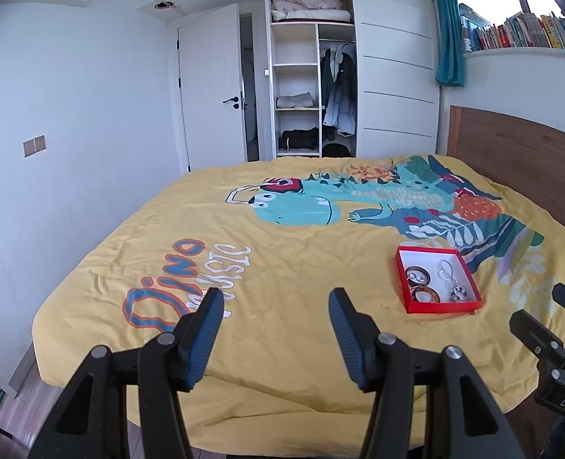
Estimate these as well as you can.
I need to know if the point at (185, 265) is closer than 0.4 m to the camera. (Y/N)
N.
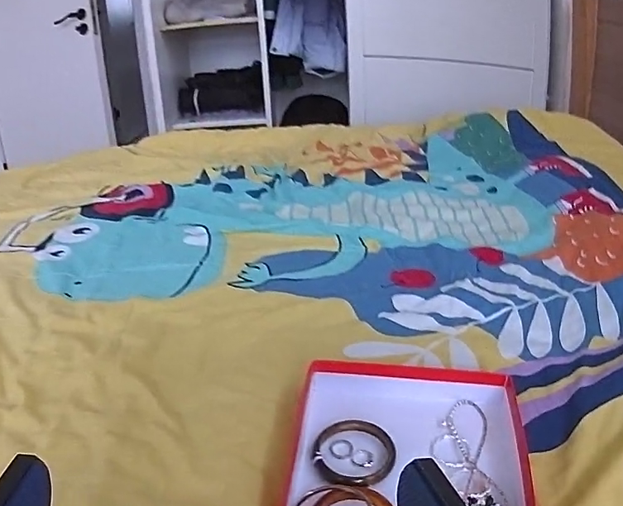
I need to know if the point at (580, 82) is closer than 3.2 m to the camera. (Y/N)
Y.
